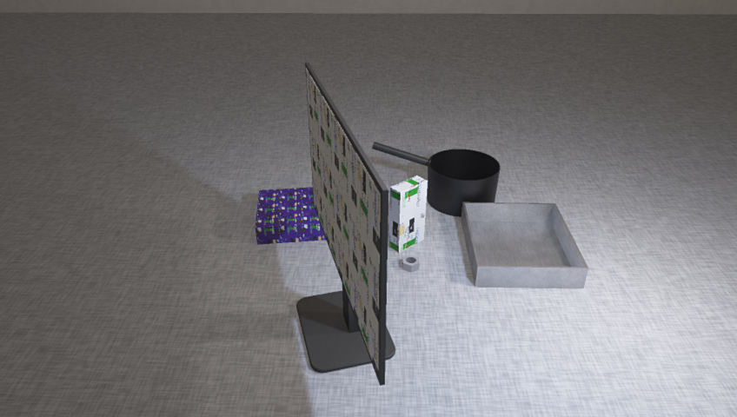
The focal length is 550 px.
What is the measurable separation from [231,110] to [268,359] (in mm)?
1373

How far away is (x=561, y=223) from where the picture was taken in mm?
1404

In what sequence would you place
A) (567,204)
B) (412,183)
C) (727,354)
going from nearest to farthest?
(727,354) → (412,183) → (567,204)

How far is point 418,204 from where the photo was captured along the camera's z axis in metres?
1.351

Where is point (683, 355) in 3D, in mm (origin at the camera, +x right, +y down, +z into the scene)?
(617, 288, 1081)

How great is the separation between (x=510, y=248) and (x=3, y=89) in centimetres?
232.0

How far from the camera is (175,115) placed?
217.3cm

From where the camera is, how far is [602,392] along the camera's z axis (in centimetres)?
100.6

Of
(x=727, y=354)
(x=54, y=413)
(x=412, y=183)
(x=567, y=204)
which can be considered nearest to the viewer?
(x=54, y=413)

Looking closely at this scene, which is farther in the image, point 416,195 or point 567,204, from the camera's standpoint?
point 567,204

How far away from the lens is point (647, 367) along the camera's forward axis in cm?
105.7

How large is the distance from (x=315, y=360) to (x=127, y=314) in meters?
0.438

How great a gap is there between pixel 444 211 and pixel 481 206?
10.8 cm

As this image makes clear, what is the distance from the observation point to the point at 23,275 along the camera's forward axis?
51.25 inches

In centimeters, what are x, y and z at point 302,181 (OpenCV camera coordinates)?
(-20.5, -8.4, 170.2)

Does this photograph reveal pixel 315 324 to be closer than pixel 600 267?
Yes

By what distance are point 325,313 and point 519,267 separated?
0.440 meters

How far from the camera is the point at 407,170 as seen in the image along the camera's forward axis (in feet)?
5.776

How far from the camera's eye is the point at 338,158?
36.12 inches

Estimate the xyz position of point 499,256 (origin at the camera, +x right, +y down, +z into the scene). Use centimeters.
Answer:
(32.1, 11.9, 135.8)

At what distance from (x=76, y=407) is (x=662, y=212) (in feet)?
4.887

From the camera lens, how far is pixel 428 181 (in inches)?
61.06
